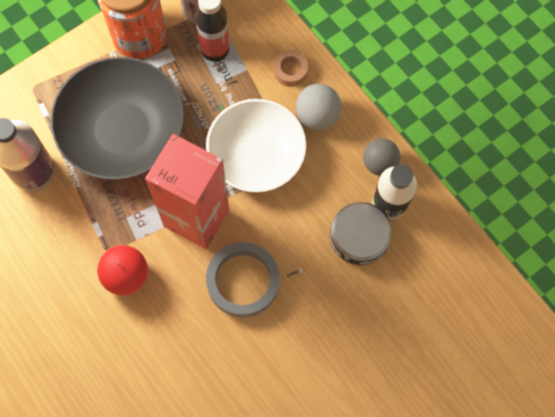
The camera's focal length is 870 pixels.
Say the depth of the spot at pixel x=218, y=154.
Roughly 1.27 m.
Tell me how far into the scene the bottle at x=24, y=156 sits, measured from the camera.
1.15 m, roughly.
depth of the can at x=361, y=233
The camera is 1.21 m from the can at x=361, y=233.
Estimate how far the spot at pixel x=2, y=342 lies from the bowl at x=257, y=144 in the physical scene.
Somewhere around 0.45 m.
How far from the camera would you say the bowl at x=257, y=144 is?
I'd estimate 1.28 m.
